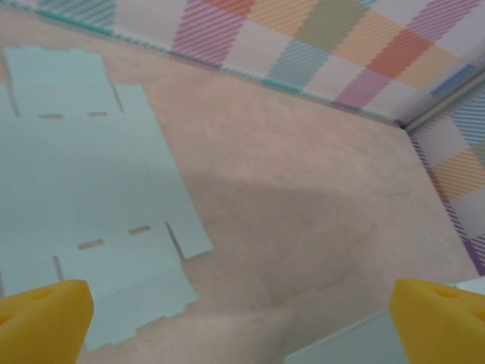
Question: Looking at the image, how far left or right of the fingertips is the cutout near [86, 246]? [inches] Digits only. Positive means right.
Answer: -5.4

Question: Tell me whether the jaws would still fall short of the cutout near [86, 246] once pushed 3 inches along their axis.
Answer: Yes.

